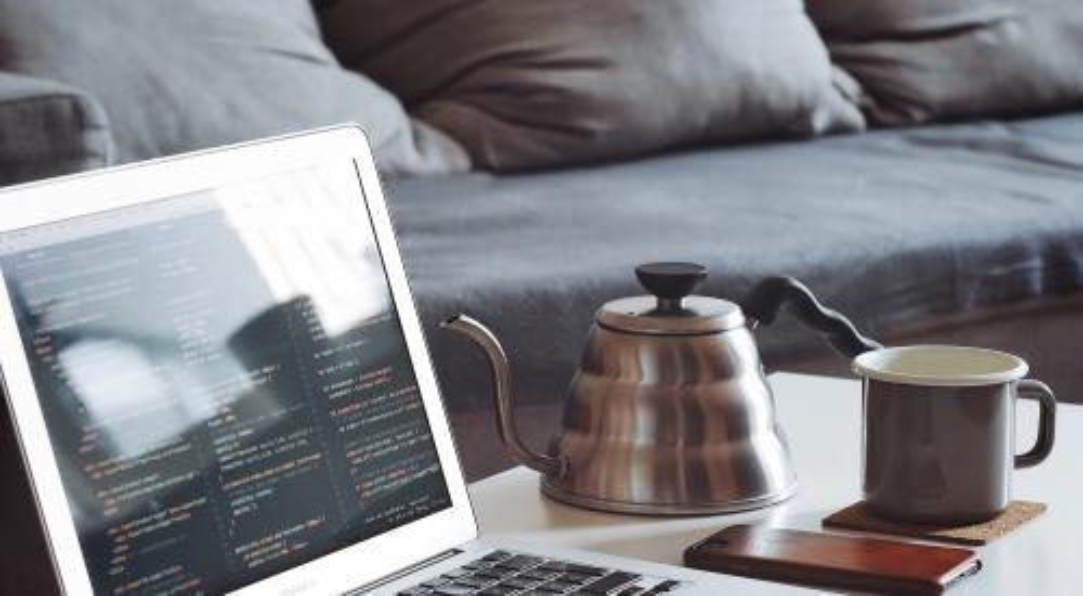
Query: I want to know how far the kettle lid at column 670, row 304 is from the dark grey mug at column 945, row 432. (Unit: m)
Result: 0.18m.
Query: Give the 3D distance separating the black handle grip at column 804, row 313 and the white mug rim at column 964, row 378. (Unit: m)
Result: 0.14m.
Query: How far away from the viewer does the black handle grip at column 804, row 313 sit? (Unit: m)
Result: 1.73m.
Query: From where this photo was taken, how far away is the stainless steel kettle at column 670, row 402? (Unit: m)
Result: 1.66m.
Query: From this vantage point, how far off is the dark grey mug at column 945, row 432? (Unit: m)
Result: 1.61m.
